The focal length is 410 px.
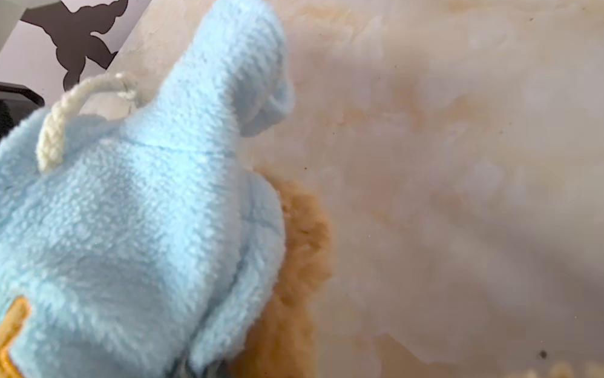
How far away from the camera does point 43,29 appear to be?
1.728 ft

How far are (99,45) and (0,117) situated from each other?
53.1 cm

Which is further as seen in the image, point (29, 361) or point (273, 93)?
point (273, 93)

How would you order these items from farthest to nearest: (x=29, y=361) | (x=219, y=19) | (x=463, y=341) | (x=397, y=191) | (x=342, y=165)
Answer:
(x=342, y=165) → (x=397, y=191) → (x=463, y=341) → (x=219, y=19) → (x=29, y=361)

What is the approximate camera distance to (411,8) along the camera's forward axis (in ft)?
0.794

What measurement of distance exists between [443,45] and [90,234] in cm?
19.5

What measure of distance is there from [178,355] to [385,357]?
11.4cm

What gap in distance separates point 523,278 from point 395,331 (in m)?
0.047

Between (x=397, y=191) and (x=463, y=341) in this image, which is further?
(x=397, y=191)

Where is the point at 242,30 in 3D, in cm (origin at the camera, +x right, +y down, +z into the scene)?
(-1.4, -3.5, 9.2)

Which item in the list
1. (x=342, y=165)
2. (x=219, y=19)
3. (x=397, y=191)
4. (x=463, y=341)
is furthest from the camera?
(x=342, y=165)

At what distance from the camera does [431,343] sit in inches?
6.80

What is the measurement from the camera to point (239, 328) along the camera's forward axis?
89 mm

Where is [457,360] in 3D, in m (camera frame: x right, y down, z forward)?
(0.050, 0.054, 0.167)

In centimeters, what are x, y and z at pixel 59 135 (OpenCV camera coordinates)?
(-5.5, -1.1, 8.3)

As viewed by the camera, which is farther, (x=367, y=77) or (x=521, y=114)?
(x=367, y=77)

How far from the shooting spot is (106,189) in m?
0.083

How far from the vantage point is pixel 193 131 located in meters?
0.087

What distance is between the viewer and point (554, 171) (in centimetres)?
17.2

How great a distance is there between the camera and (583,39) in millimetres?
185

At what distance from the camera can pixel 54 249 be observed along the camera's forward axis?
0.076m

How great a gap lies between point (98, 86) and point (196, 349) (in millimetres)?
64

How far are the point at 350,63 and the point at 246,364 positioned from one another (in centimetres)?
19.1
